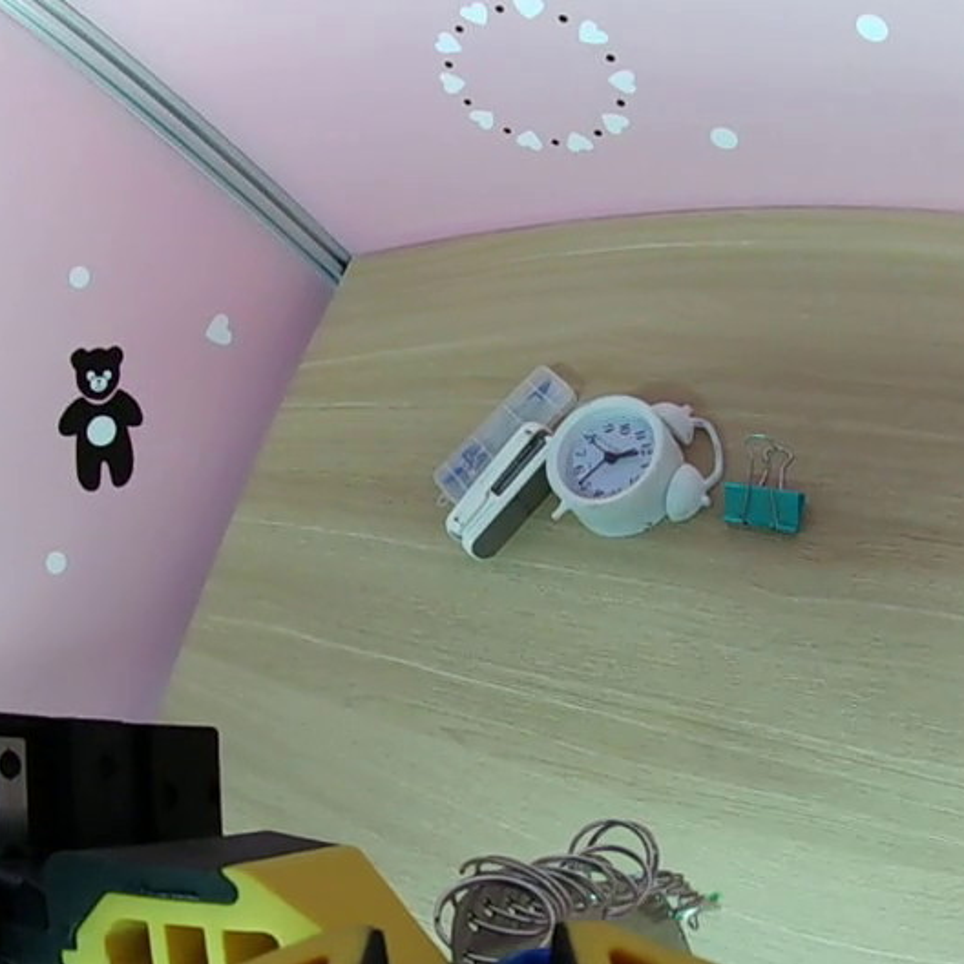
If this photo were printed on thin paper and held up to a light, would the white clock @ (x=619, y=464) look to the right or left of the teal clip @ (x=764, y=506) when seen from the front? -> Left.
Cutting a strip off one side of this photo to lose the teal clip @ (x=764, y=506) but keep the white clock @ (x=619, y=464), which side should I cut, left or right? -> Right.
